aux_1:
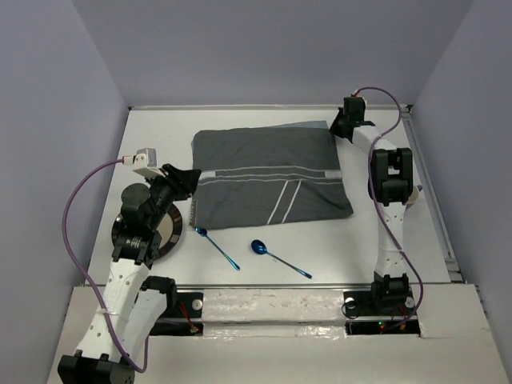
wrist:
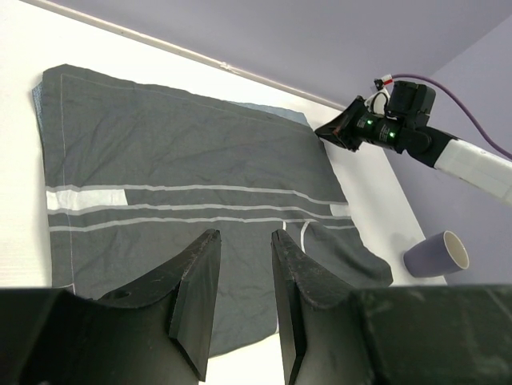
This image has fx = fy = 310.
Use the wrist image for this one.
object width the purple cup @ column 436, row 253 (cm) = 8.0
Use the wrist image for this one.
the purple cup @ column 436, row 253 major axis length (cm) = 12.5
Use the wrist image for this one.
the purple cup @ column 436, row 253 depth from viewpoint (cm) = 63.4
